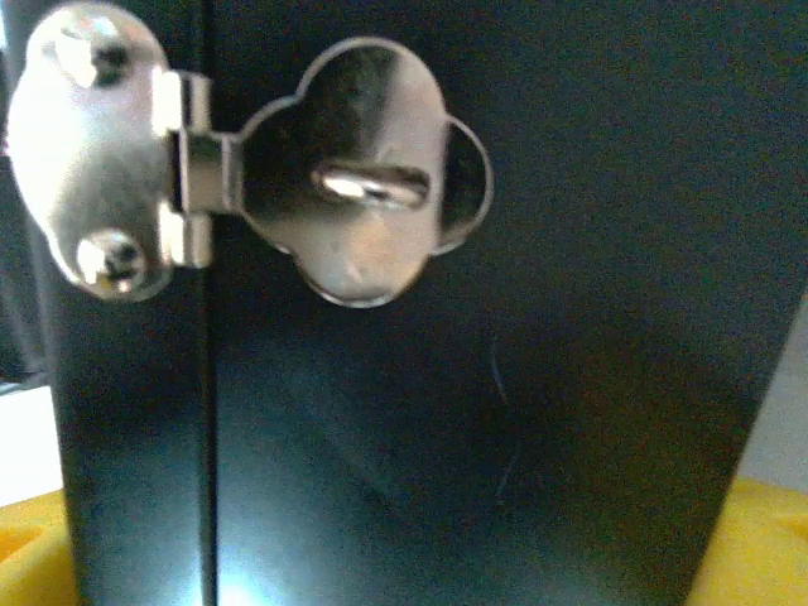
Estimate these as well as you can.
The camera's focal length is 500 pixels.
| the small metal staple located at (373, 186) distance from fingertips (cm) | 6.1 |
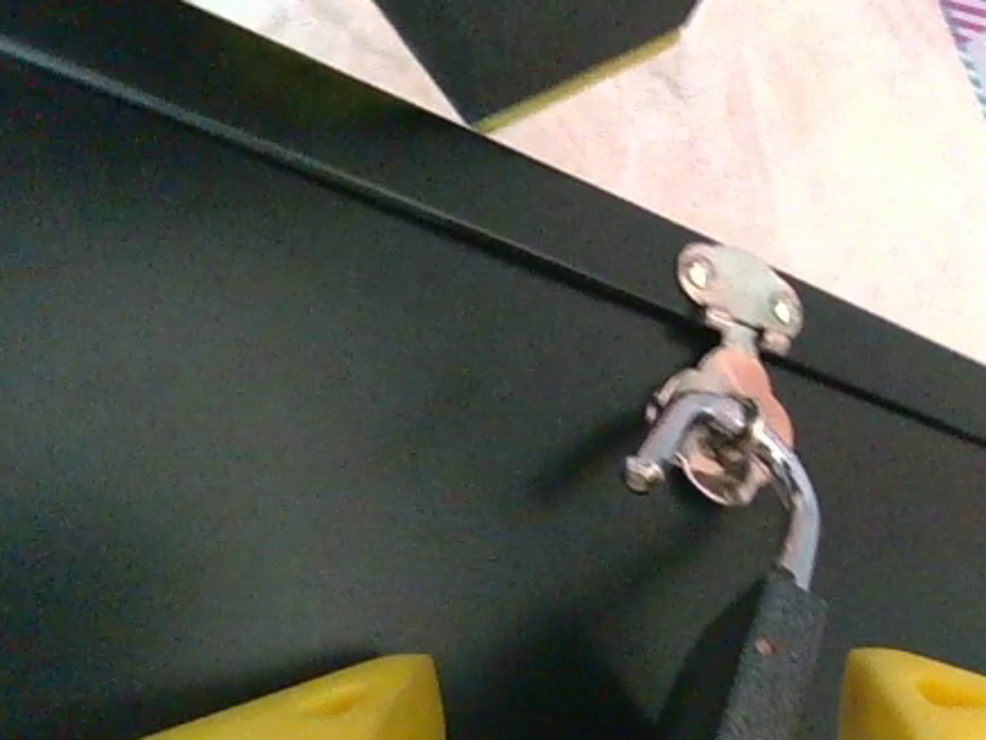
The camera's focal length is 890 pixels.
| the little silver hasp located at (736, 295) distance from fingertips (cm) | 6.5 |
